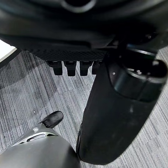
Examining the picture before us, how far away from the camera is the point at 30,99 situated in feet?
1.937

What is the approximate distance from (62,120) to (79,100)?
159mm

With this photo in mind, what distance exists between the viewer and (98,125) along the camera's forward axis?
64mm

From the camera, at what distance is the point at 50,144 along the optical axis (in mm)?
101

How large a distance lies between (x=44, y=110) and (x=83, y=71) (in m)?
0.525

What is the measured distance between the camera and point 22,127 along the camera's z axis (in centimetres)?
54.0

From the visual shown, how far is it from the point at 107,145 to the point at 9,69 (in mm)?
728

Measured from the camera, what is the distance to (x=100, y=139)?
0.067m

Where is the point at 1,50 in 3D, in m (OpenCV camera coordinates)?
(-0.214, -0.086, 0.270)

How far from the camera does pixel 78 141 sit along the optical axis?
9.1 centimetres

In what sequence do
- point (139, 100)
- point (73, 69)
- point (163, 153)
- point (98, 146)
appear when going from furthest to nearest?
point (163, 153)
point (73, 69)
point (98, 146)
point (139, 100)

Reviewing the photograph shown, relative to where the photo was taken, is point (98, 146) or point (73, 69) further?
point (73, 69)

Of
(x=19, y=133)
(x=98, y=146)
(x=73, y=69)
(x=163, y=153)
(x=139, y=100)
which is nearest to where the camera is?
(x=139, y=100)

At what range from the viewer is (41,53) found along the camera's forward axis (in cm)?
7.1

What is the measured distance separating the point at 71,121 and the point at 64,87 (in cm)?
21.2

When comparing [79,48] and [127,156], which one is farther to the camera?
[127,156]

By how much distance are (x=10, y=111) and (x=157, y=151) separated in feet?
2.943

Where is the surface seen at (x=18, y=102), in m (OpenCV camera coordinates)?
(-0.363, 0.105, 0.572)

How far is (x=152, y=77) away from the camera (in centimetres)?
4.8

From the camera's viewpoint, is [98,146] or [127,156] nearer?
[98,146]

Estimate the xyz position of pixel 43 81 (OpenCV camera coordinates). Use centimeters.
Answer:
(-25.0, -1.0, 64.1)

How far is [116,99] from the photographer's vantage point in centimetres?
5.3
